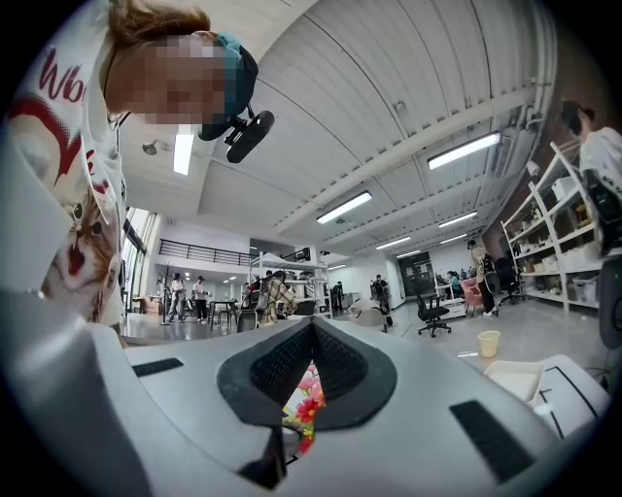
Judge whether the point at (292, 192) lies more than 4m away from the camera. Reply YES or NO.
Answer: NO
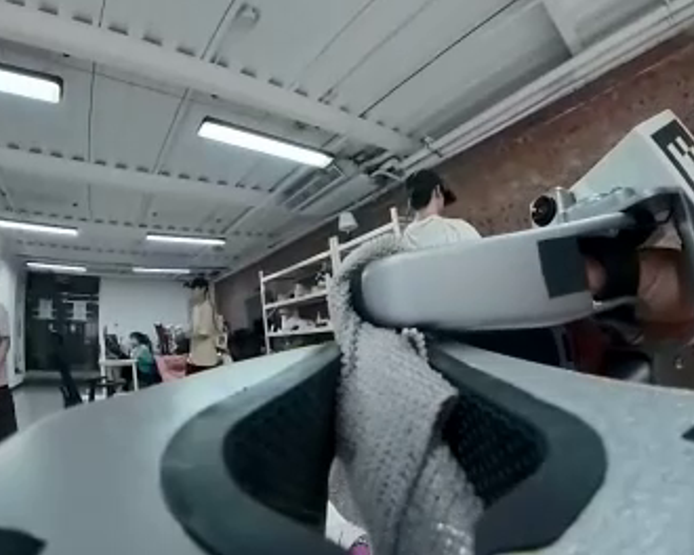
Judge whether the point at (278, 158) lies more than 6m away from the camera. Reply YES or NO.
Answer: NO
